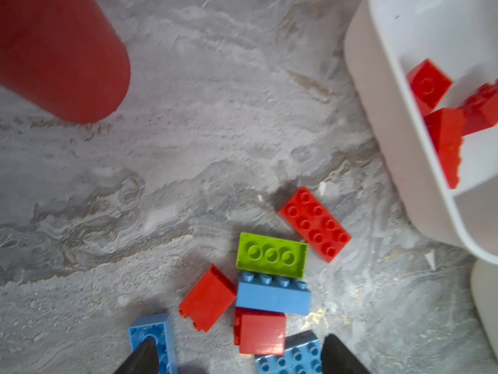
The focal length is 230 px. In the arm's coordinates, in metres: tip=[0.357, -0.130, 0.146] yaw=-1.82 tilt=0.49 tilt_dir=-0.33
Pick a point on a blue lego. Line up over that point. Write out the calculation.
Blue lego: at (277, 294)
Where the gripper would land: (231, 279)
Offset right in the image ≈ 0.038 m
Offset up in the image ≈ -0.009 m
Image right, in the arm's axes = (cos(yaw), sin(yaw)) = (cos(-1.82), sin(-1.82)) = (-0.247, -0.969)
Image up, in the arm's axes = (-sin(yaw), cos(yaw)) = (0.969, -0.247)
Move = offset right × image right + offset up × image up = 0.038 × (-0.247, -0.969) + (-0.009) × (0.969, -0.247) = (-0.018, -0.035) m
Target = tip + move = (0.357, -0.130) + (-0.018, -0.035) = (0.339, -0.165) m
Distance to move = √((-0.018)² + (-0.035)²) = 0.039 m
Already lined up (within 0.02 m)? 0.039 ≥ 0.02, so no
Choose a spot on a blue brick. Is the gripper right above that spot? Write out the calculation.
Blue brick: at (154, 326)
Where the gripper would land: (231, 279)
Offset right in the image ≈ -0.068 m
Offset up in the image ≈ -0.035 m
Image right, in the arm's axes = (cos(yaw), sin(yaw)) = (cos(-1.82), sin(-1.82)) = (-0.247, -0.969)
Image up, in the arm's axes = (-sin(yaw), cos(yaw)) = (0.969, -0.247)
Move = offset right × image right + offset up × image up = -0.068 × (-0.247, -0.969) + (-0.035) × (0.969, -0.247) = (-0.017, 0.075) m
Target = tip + move = (0.357, -0.130) + (-0.017, 0.075) = (0.340, -0.055) m
Distance to move = √((-0.017)² + 0.075²) = 0.077 m
Lined up (within 0.02 m)? 0.077 ≥ 0.02, so no
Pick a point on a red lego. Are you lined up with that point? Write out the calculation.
Red lego: at (212, 295)
Where the gripper would land: (231, 279)
Offset right in the image ≈ -0.016 m
Offset up in the image ≈ -0.008 m
Image right, in the arm's axes = (cos(yaw), sin(yaw)) = (cos(-1.82), sin(-1.82)) = (-0.247, -0.969)
Image up, in the arm's axes = (-sin(yaw), cos(yaw)) = (0.969, -0.247)
Move = offset right × image right + offset up × image up = -0.016 × (-0.247, -0.969) + (-0.008) × (0.969, -0.247) = (-0.004, 0.017) m
Target = tip + move = (0.357, -0.130) + (-0.004, 0.017) = (0.353, -0.113) m
Distance to move = √((-0.004)² + 0.017²) = 0.017 m
Lined up (within 0.02 m)? 0.017 < 0.02, so yes
